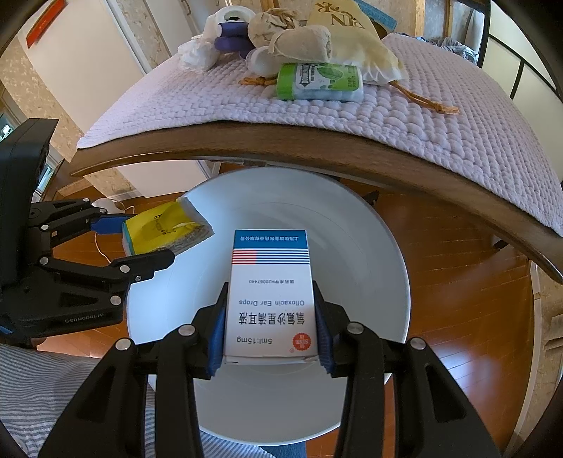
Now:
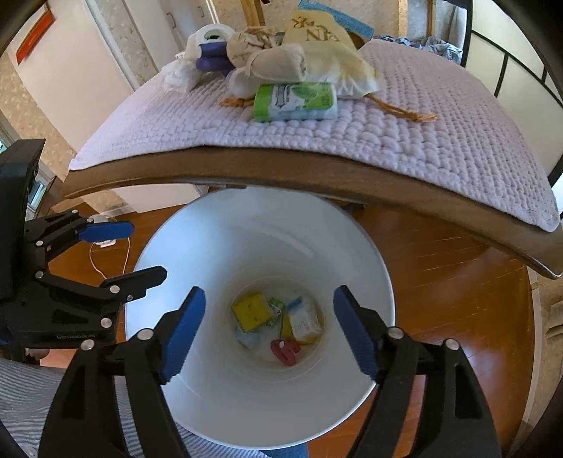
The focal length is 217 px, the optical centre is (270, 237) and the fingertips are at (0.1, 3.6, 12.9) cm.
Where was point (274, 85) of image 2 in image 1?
[298, 64]
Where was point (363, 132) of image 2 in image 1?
[389, 117]
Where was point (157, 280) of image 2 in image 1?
[165, 263]
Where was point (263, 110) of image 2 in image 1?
[287, 87]
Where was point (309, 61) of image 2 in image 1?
[334, 45]
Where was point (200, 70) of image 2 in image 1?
[218, 50]
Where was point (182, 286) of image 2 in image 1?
[189, 271]
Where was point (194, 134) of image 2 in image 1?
[211, 110]
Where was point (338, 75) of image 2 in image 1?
[363, 61]
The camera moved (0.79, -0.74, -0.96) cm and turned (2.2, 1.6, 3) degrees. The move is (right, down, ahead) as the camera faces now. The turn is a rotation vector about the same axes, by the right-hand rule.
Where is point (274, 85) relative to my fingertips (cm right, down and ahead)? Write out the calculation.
In image 1: (298, 64)
Lens distortion: too large to triangulate
Depth by eye ≈ 14.2 cm
Right of the camera ≈ 0.3 cm
Down from the camera ≈ -12.1 cm
From the fingertips = (right, down, depth) − fingertips = (0.3, -12.1, 14.2) − (0.1, 3.6, 12.9) = (0.2, -15.7, 1.3) cm
Between the fingers? no
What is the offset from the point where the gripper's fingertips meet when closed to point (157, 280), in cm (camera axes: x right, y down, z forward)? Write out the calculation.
In image 1: (165, 263)
Lens distortion: too large to triangulate
Depth by eye ≈ 15.0 cm
Right of the camera ≈ -8.8 cm
Down from the camera ≈ 3.4 cm
From the fingertips = (right, down, depth) − fingertips = (-8.8, 3.4, 15.0) − (0.1, 3.6, 12.9) = (-8.9, -0.2, 2.1) cm
Between the fingers? no
